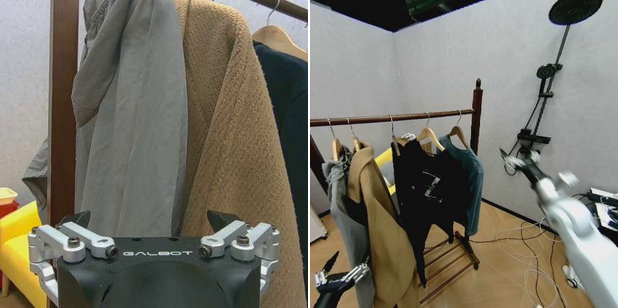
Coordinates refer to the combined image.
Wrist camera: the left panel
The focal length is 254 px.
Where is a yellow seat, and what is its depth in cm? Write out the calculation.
Location: (19, 247)
Endpoints: (15, 210), (23, 295)
Span in pixels = sqrt((23 - 15)^2 + (295 - 210)^2) = 85 px
Real span ≈ 51.3 cm
Depth = focal length * real span / span in pixels = 254 * 51.3 / 85 = 153.3 cm
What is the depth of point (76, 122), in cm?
38.3
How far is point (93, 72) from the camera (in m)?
0.30
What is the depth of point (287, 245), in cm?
22.4
